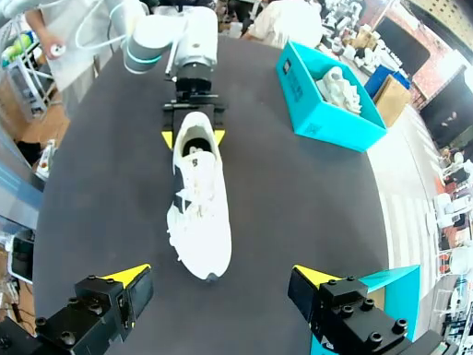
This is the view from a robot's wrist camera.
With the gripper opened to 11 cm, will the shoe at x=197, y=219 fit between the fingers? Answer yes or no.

yes

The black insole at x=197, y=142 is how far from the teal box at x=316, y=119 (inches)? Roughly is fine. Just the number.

12

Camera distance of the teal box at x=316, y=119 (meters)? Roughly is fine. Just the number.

0.43

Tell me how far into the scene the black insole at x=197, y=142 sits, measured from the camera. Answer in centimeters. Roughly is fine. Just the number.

38

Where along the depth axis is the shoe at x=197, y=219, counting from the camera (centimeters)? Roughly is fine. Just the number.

30

